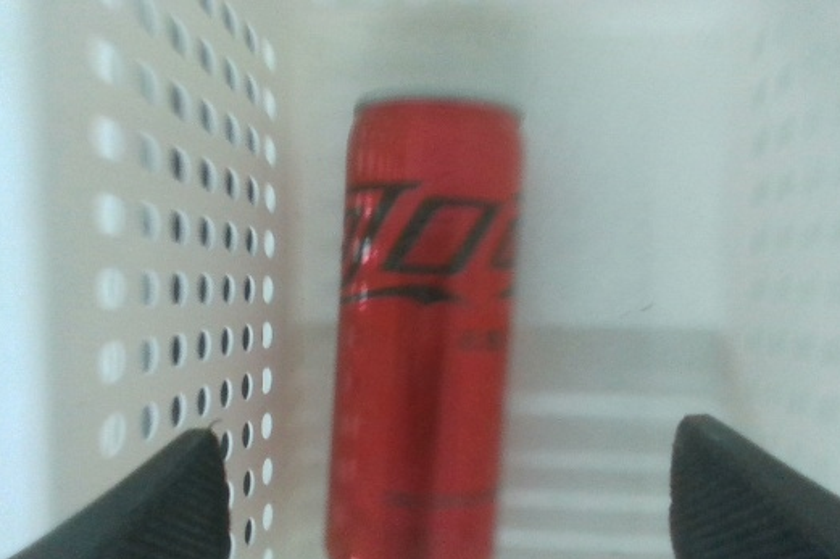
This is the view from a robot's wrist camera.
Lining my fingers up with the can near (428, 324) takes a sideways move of 3 millimetres left.
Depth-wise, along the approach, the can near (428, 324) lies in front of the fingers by 95 millimetres.
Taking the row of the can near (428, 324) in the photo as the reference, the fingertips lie below it.
